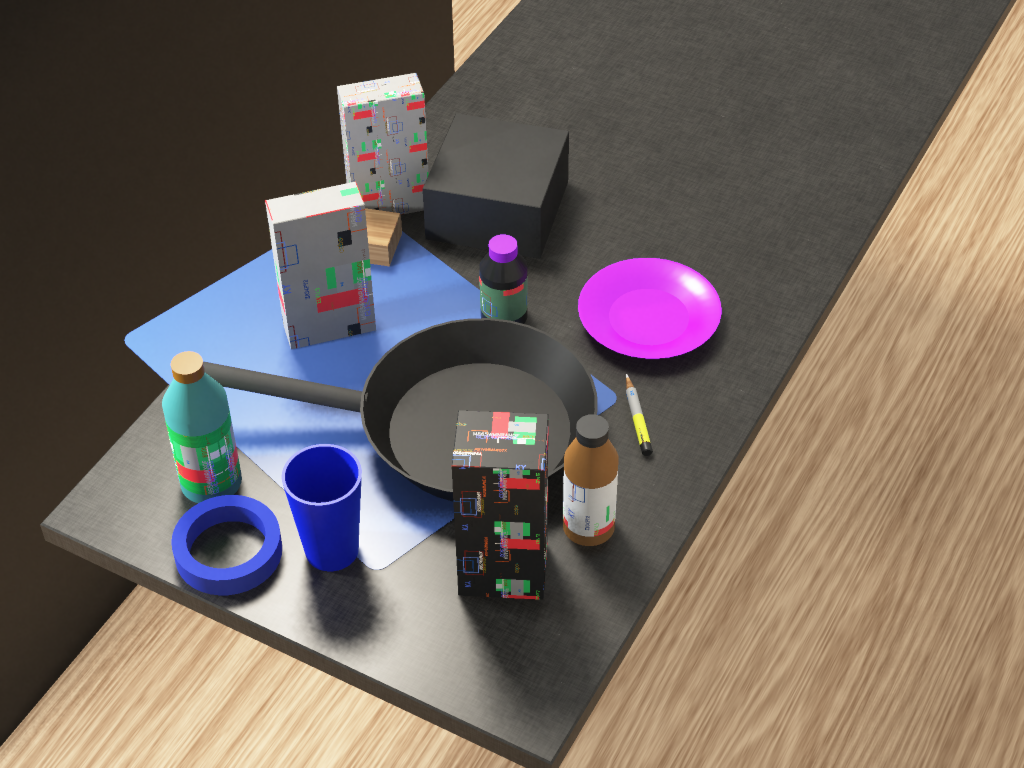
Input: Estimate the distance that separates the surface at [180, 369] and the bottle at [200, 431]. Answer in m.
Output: 0.07 m
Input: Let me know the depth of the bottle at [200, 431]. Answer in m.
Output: 1.68 m
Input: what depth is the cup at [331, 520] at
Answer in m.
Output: 1.64 m
